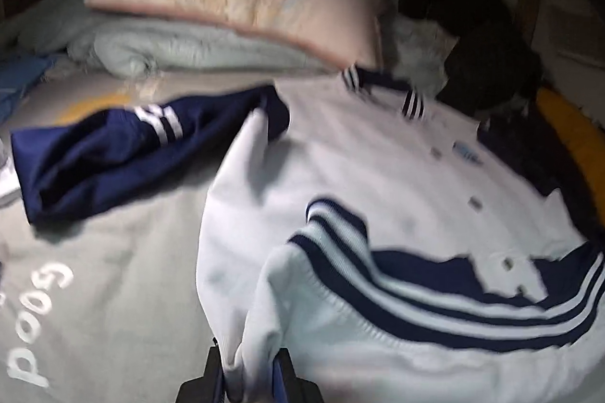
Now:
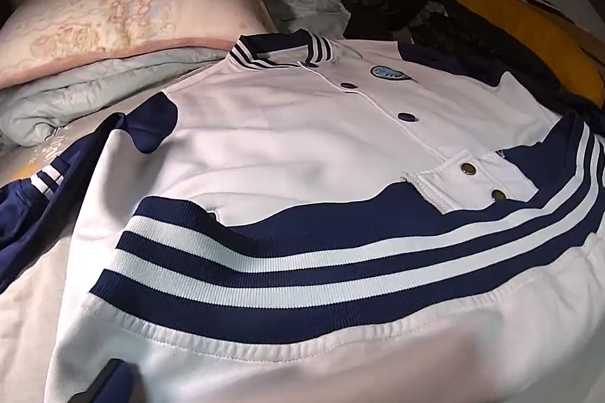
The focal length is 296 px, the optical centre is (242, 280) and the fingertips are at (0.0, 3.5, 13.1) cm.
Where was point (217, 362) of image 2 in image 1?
[360, 333]
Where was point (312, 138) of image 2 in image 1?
[409, 193]
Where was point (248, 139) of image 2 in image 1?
[360, 171]
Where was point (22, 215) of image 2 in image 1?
[133, 146]
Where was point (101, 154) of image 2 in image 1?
[242, 128]
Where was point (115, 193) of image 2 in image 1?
[253, 171]
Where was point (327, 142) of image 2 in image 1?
[420, 202]
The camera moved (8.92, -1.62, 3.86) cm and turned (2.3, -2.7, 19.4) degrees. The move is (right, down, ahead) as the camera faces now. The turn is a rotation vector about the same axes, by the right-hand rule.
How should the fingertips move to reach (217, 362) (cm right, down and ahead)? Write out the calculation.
In image 1: (360, 333)
Lens distortion: too large to triangulate
Depth by eye ≈ 11.0 cm
Right of the camera = (x - centre x) · depth / focal length = (217 - 242) · 11.0 / 296 = -0.9 cm
Down from the camera = (y - centre y) · depth / focal length = (362 - 280) · 11.0 / 296 = 3.0 cm
Offset = (right, down, depth) - fingertips = (-0.9, 3.0, 11.0) - (0.0, 3.5, 13.1) = (-0.9, -0.5, -2.1) cm
Between the fingers? yes
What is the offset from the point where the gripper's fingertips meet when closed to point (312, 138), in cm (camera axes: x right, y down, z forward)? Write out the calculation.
In image 1: (409, 193)
Lens distortion: too large to triangulate
Depth by eye ≈ 22.0 cm
Right of the camera ≈ 5.8 cm
Down from the camera ≈ -11.8 cm
Offset = (right, down, depth) - fingertips = (5.8, -11.8, 22.0) - (0.0, 3.5, 13.1) = (5.8, -15.3, 8.9) cm
Between the fingers? no
